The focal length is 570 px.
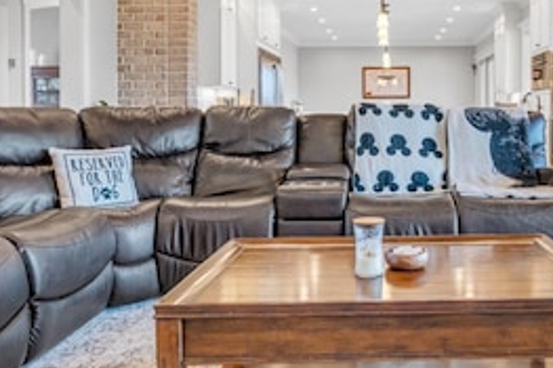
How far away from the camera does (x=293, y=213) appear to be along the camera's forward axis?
2914mm

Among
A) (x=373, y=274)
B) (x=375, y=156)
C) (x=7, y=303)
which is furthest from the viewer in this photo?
(x=375, y=156)

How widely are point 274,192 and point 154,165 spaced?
30.2 inches

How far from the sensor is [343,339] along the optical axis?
1.47 metres

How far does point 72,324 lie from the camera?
255 cm

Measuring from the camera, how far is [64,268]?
2408mm

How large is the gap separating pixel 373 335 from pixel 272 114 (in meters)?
2.27

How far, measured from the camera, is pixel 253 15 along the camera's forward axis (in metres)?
7.52

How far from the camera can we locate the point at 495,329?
1413mm

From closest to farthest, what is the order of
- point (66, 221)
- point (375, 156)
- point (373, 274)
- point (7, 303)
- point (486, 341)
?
point (486, 341), point (373, 274), point (7, 303), point (66, 221), point (375, 156)

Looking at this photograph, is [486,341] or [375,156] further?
[375,156]

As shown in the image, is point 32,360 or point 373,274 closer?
point 373,274

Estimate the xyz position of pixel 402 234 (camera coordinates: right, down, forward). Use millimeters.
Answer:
(625, 234, 2734)

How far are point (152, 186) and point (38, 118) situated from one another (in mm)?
683

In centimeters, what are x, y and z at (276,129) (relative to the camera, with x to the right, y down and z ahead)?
(3, -35, 354)

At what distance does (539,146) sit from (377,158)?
3.18 feet

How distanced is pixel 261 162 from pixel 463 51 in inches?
437

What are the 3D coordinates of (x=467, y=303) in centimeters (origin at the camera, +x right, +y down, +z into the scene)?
(48, 29, 141)

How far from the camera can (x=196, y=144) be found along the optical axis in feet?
11.8

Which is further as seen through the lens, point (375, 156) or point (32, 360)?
point (375, 156)

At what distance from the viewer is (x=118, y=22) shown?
5216 mm

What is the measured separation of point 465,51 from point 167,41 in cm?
985

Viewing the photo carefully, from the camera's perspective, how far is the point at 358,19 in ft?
33.9
